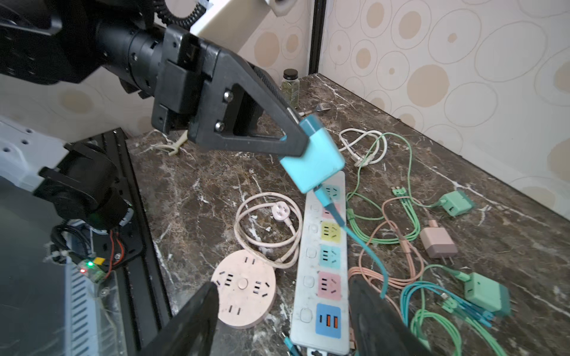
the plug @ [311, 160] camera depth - 6 in
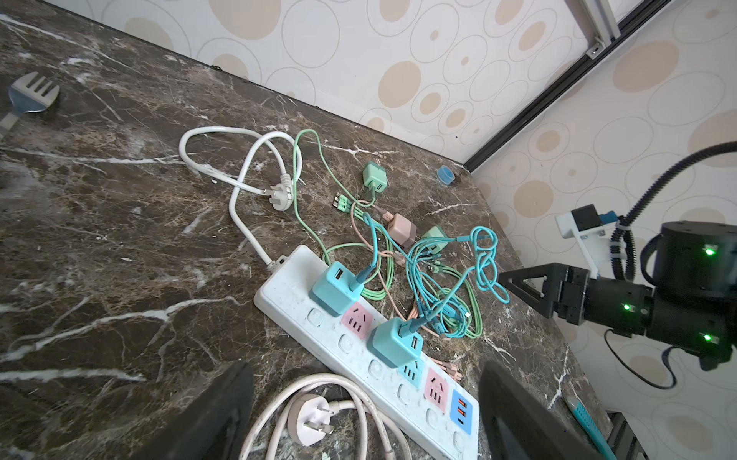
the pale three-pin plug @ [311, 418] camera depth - 9 in
